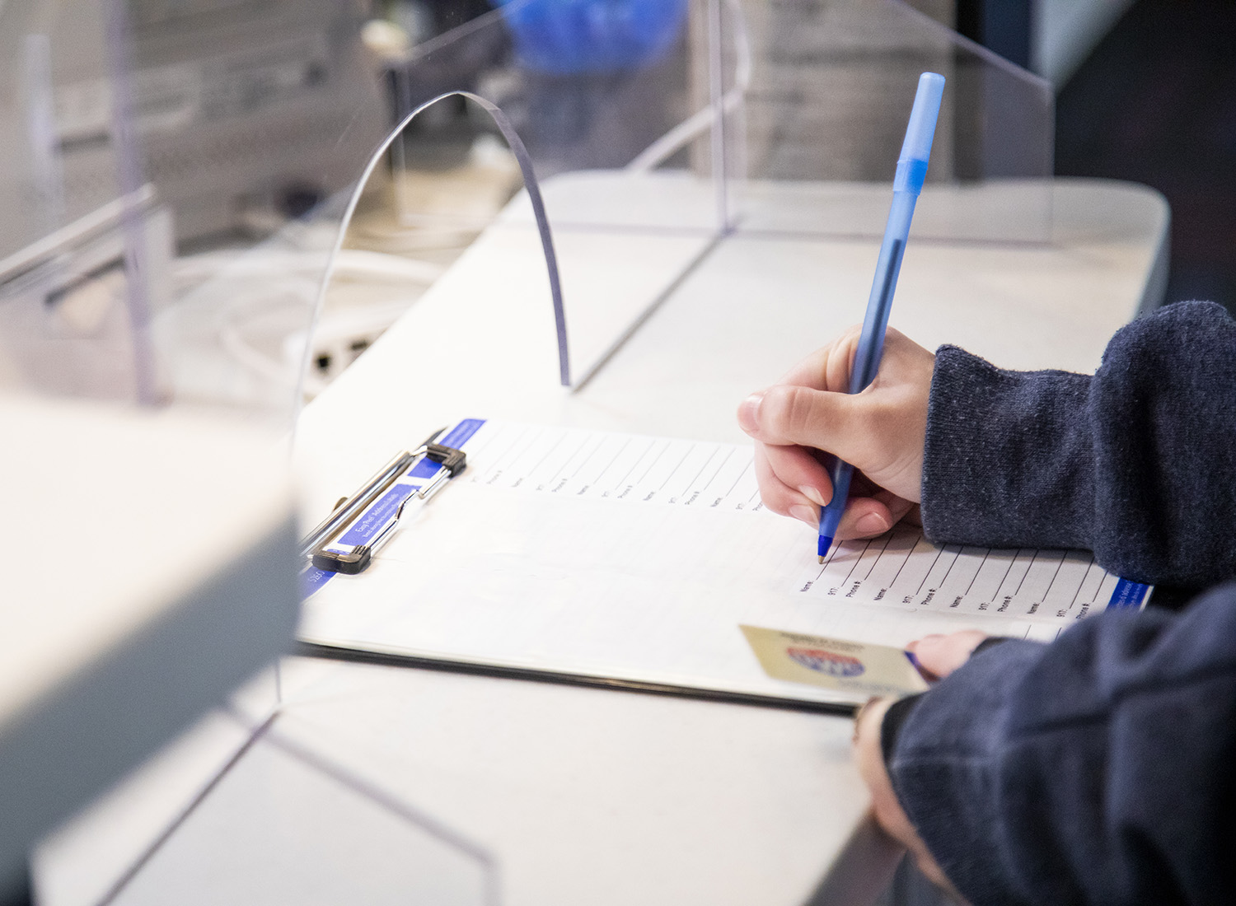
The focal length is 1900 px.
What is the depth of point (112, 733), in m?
0.392
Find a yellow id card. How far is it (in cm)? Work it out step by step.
Pixel: (833, 663)
Edges: (746, 641), (924, 683)
Size in pixels = √((924 - 746)² + (683 - 641)²) = 183 px
True size ≈ 5.1 cm
Depth = focal length × true size / size in pixels = 1900 × 5.1 / 183 = 53.0 cm
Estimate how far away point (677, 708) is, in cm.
52.8
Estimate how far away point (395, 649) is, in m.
0.555
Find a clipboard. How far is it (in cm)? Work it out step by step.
Pixel: (650, 574)
Edges: (311, 567), (1144, 599)
Size in pixels = √((1144 - 311)² + (599 - 567)²) = 834 px
True size ≈ 25.7 cm
Depth = focal length × true size / size in pixels = 1900 × 25.7 / 834 = 58.5 cm
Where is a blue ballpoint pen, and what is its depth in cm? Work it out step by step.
Pixel: (887, 277)
Edges: (821, 559), (932, 73)
Size in pixels = √((932 - 821)² + (559 - 73)²) = 499 px
True size ≈ 15.7 cm
Depth = focal length × true size / size in pixels = 1900 × 15.7 / 499 = 59.8 cm
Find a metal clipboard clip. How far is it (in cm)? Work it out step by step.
Pixel: (368, 497)
Edges: (313, 564), (454, 447)
Size in pixels = √((454 - 313)² + (564 - 447)²) = 183 px
True size ≈ 6.0 cm
Depth = focal length × true size / size in pixels = 1900 × 6.0 / 183 = 62.3 cm
